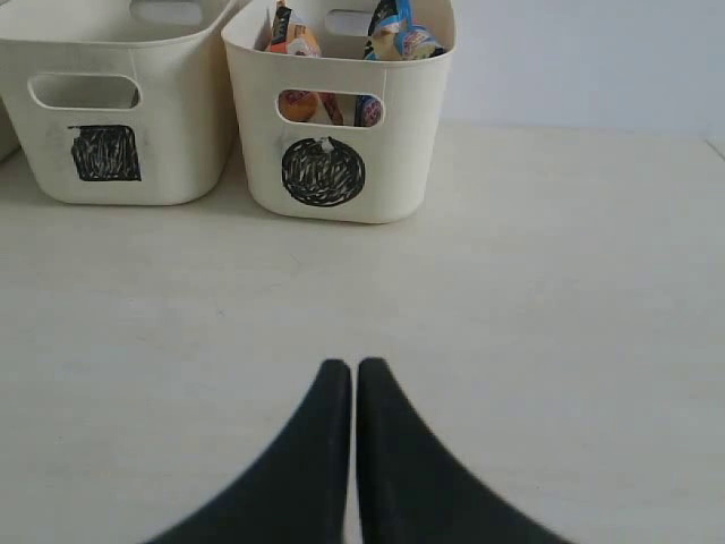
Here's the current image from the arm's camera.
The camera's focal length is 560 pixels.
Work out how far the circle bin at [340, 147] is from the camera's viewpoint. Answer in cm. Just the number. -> 43.1
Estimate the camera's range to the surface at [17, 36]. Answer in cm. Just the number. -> 47.7
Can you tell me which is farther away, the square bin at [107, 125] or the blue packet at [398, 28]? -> blue packet
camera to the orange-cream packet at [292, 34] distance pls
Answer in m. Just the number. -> 0.490
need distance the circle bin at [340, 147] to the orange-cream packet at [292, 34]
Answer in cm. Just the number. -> 13.1
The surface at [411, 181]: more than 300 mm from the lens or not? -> yes
